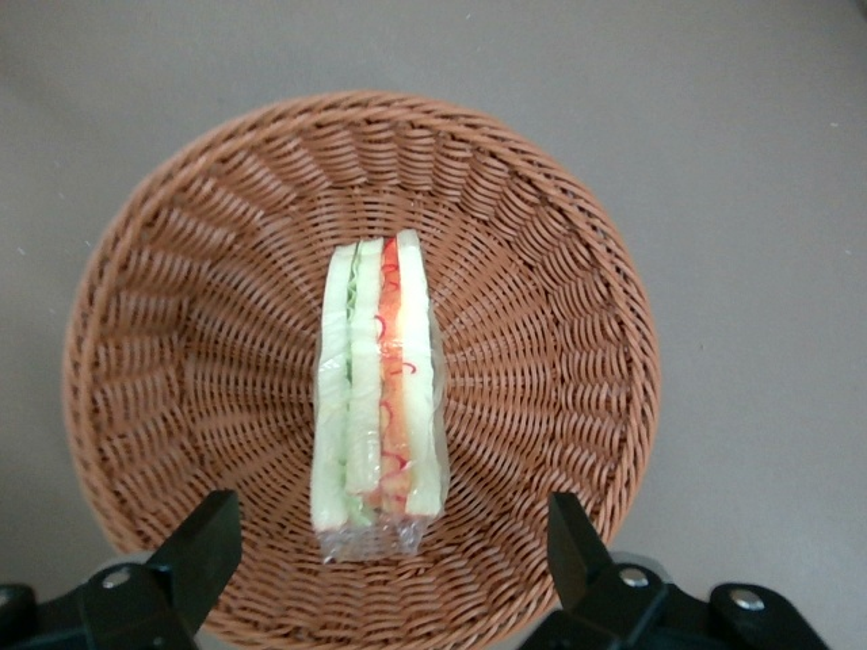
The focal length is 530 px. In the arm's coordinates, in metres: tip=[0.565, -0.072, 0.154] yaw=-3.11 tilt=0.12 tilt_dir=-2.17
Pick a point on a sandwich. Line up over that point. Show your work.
Sandwich: at (377, 400)
Going straight down, the gripper lands at: (397, 463)
Offset right in the picture ≈ -0.008 m
Offset up in the picture ≈ 0.022 m
Picture right, in the arm's axes = (cos(yaw), sin(yaw)) = (cos(-3.11), sin(-3.11)) = (-1.000, -0.032)
Picture up, in the arm's axes = (-sin(yaw), cos(yaw)) = (0.032, -1.000)
Move = offset right × picture right + offset up × picture up = -0.008 × (-1.000, -0.032) + 0.022 × (0.032, -1.000) = (0.009, -0.022) m
Goal = tip + move = (0.565, -0.072) + (0.009, -0.022) = (0.574, -0.094) m
Length of the move = √(0.009² + (-0.022)²) = 0.024 m
Lined up to begin with (within 0.02 m)? 0.024 ≥ 0.02, so no
